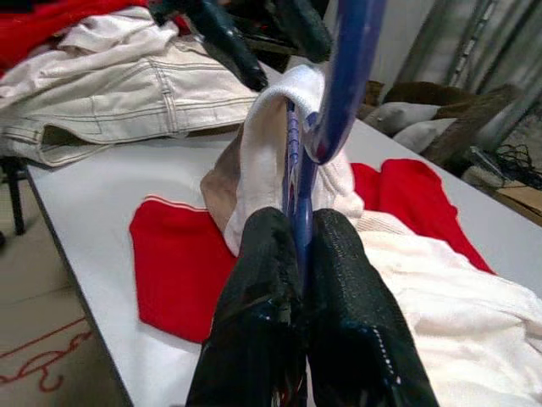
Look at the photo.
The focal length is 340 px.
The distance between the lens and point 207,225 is 33.5 centimeters.
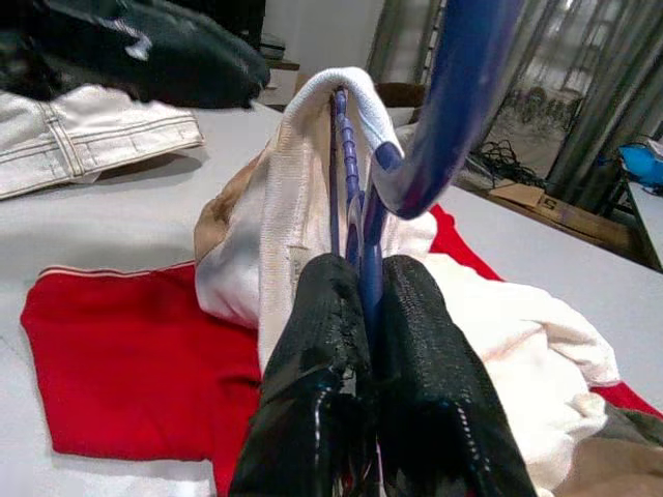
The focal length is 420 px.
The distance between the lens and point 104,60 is 13.7 centimeters.
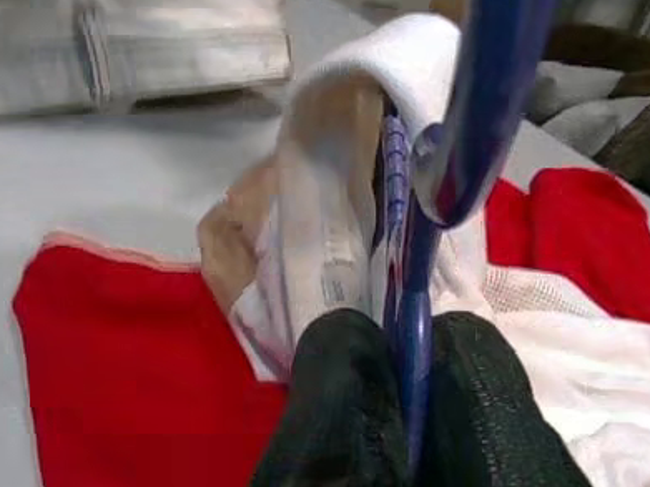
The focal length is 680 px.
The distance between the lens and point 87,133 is 41.5 centimeters.
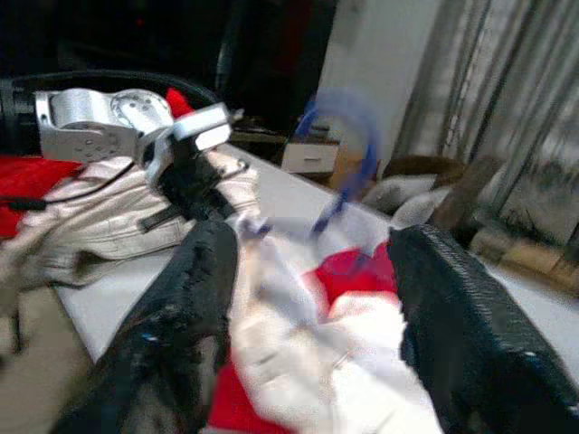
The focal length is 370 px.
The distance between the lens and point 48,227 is 47.2 centimeters.
